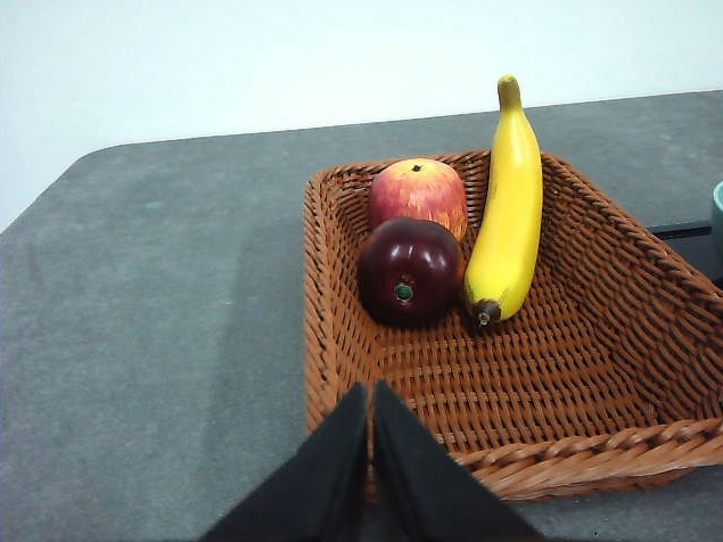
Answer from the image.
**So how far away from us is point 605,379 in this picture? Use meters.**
approximately 0.273 m

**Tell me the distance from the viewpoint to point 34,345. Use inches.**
approximately 13.5 in

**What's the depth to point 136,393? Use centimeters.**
approximately 29.9 cm

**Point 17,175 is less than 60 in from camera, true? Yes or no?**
yes

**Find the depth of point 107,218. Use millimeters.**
approximately 504 mm

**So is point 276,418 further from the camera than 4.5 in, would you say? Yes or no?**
yes

